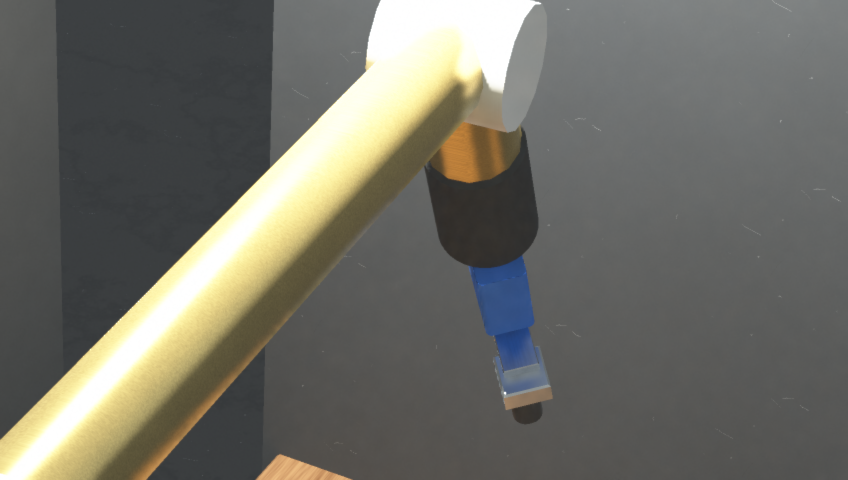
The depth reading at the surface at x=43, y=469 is 0.9 metres.
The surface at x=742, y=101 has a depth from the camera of 1.5 metres.
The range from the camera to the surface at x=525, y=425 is 1.7 metres.
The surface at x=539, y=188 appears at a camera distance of 1.6 metres.
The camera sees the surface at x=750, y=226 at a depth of 1.6 metres.
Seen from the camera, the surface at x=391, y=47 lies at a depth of 1.2 metres.
